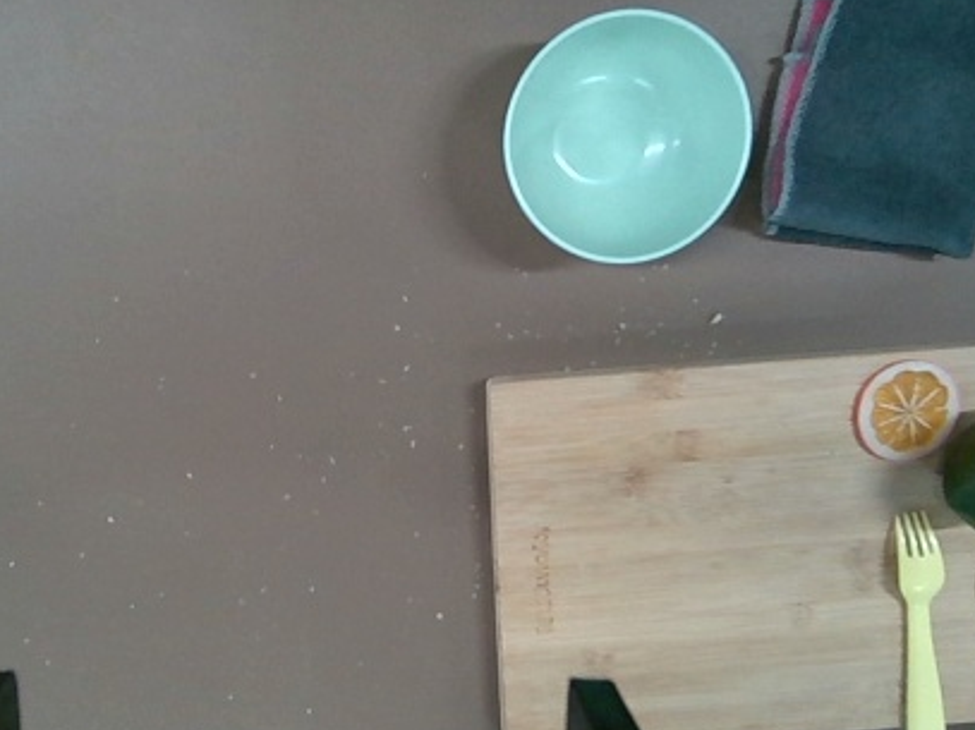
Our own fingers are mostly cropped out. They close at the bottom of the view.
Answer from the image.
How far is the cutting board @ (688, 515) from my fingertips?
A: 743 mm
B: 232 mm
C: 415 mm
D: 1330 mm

C

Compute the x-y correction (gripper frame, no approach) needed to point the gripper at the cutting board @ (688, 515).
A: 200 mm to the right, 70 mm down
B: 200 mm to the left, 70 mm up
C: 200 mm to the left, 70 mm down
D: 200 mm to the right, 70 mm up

A

